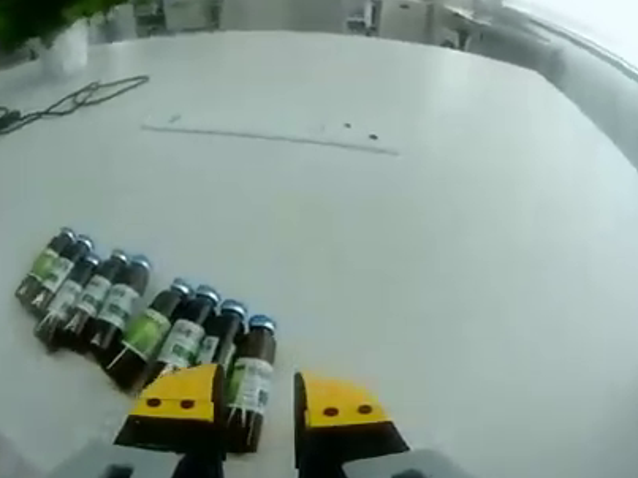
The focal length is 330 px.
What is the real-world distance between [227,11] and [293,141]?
97.0 centimetres

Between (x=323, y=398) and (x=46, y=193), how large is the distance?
1.055 ft

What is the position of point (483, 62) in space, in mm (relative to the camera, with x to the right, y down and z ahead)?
(420, -412, 667)

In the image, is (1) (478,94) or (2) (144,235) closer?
(2) (144,235)

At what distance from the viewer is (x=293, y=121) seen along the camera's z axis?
0.357m

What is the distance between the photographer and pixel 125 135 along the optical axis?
331 mm

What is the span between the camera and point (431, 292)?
201 mm

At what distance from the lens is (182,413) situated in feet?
0.243

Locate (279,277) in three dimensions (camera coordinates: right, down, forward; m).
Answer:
(-0.024, 0.024, 0.204)

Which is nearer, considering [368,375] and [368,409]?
[368,409]

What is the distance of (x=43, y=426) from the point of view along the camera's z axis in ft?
0.366

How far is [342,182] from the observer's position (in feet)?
0.906

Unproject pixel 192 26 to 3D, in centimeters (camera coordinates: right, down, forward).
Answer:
(-150.6, -265.0, 334.1)

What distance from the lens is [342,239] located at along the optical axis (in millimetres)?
229

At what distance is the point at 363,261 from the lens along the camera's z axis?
8.50 inches

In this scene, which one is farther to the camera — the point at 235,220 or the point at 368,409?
the point at 235,220

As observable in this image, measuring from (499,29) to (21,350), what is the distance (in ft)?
5.803

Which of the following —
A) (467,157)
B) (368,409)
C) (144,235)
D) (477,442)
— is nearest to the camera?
(368,409)

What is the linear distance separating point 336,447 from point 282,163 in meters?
0.254

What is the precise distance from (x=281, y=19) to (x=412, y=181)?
3.186ft

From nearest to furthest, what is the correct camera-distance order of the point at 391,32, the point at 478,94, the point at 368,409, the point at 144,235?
the point at 368,409
the point at 144,235
the point at 478,94
the point at 391,32

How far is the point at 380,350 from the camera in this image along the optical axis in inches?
6.75

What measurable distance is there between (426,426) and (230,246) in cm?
16.3
